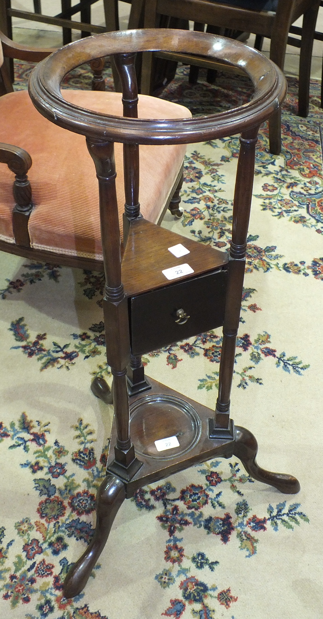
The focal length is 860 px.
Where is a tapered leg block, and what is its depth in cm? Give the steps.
Location: (100, 537)
Edges: (71, 597), (118, 479)
Apparent span = √((118 - 71)² + (597 - 479)²) = 127 px
Actual span ≈ 19.0 cm
Distance = focal length · actual span / apparent span = 860 · 19.0 / 127 = 128.7 cm
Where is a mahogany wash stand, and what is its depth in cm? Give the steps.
Location: (146, 259)
Edges: (81, 588), (159, 29)
Apparent span = √((159 - 81)² + (588 - 29)²) = 564 px
Actual span ≈ 77.1 cm
Distance = focal length · actual span / apparent span = 860 · 77.1 / 564 = 117.6 cm
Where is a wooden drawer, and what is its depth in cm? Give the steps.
Location: (166, 305)
Edges: (130, 334), (225, 287)
Apparent span = √((225 - 130)² + (334 - 287)²) = 106 px
Actual span ≈ 14.5 cm
Distance = focal length · actual span / apparent span = 860 · 14.5 / 106 = 117.6 cm
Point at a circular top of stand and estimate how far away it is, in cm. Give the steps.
Location: (153, 127)
Edges: (29, 88), (285, 88)
Apparent span = 285 - 29 = 256 px
Actual span ≈ 30.2 cm
Distance = focal length · actual span / apparent span = 860 · 30.2 / 256 = 101.5 cm
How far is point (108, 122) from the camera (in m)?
0.954
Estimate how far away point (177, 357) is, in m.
1.700
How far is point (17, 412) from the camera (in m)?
1.571
